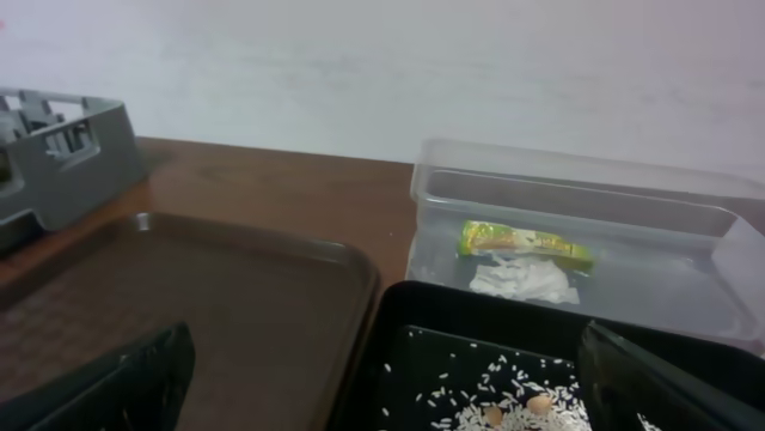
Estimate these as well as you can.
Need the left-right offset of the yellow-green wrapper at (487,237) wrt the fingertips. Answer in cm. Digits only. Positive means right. 10.2
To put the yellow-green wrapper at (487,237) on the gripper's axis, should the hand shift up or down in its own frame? down
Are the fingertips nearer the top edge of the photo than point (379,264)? no
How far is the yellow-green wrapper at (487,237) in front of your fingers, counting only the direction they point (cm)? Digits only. 25.7
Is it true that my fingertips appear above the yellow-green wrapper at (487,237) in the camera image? no
